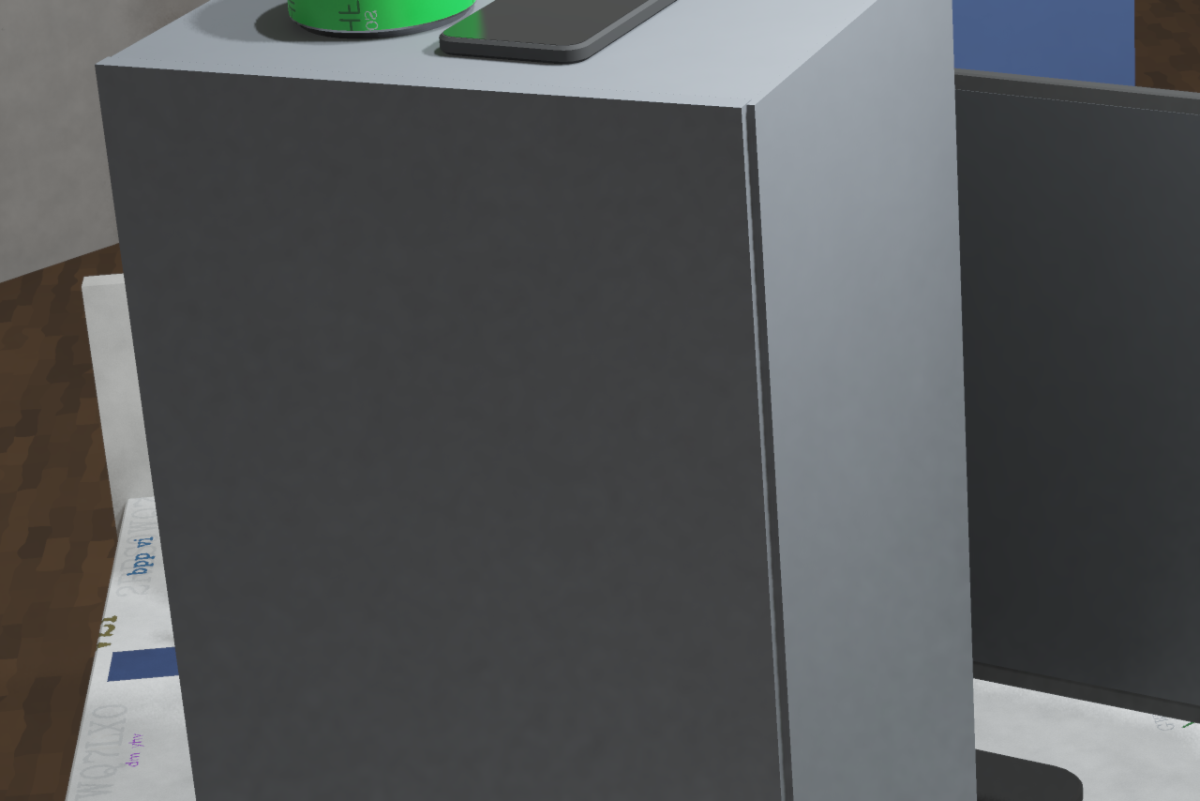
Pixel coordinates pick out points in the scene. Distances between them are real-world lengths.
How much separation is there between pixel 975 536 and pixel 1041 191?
210 millimetres

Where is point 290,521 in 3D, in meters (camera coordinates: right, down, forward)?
(-0.140, 0.055, 1.490)

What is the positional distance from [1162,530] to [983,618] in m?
0.128

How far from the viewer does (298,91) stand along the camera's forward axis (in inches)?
55.01

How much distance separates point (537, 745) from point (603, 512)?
0.420 feet

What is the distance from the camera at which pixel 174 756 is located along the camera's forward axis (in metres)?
2.048

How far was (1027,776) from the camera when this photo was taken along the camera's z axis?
1931 mm

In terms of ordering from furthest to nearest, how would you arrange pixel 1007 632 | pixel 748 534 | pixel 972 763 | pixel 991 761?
pixel 991 761 > pixel 1007 632 > pixel 972 763 > pixel 748 534

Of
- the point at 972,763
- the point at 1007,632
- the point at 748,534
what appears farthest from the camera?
the point at 1007,632

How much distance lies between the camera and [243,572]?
151.3 cm

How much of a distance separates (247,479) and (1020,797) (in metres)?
0.613

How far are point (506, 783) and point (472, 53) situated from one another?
13.23 inches

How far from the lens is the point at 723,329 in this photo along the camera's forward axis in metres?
1.358

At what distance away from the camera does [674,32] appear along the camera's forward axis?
1.418 m

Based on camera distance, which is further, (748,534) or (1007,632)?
(1007,632)

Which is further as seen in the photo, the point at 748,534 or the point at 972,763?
the point at 972,763

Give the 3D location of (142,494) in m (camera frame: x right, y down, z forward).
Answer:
(-0.336, 0.069, 2.413)

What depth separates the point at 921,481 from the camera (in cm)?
156.6

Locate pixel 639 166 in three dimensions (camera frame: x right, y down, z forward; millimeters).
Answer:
(16, -96, 1344)

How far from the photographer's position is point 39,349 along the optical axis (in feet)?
14.693

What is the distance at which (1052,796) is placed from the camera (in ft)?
6.256

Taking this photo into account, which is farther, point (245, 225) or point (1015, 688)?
point (1015, 688)

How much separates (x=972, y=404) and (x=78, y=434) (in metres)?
2.576
